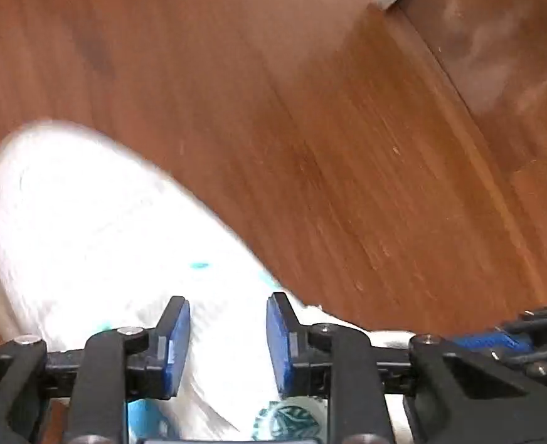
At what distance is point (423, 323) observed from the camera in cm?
29.5

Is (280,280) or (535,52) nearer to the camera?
(280,280)

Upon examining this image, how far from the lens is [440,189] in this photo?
339 mm

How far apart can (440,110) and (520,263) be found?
0.146 meters

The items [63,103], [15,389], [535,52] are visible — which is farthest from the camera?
[535,52]

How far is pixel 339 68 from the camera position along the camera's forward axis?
0.335m

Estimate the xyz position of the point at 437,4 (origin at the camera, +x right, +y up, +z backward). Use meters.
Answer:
(0.177, 0.223, -0.433)

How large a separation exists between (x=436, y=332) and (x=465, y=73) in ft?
0.825

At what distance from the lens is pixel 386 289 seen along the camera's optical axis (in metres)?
0.290

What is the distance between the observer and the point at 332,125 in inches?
12.34

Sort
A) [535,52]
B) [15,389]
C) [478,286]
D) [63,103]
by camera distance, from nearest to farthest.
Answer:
[15,389] < [63,103] < [478,286] < [535,52]

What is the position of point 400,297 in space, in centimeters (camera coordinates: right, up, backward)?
(8.2, -4.9, -29.3)

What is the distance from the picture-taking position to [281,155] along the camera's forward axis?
289 mm

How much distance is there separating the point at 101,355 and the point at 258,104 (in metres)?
0.232

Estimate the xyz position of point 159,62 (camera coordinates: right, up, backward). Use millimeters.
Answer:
(-70, 99, -274)

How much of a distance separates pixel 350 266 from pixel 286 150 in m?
0.082

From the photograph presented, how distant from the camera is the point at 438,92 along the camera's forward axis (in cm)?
37.7

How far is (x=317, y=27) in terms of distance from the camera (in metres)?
0.342

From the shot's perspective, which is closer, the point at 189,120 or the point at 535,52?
the point at 189,120

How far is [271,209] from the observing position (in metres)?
0.273

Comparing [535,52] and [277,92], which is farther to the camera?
[535,52]

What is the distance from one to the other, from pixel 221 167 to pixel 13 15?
0.167 metres

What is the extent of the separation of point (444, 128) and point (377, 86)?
6.9 centimetres
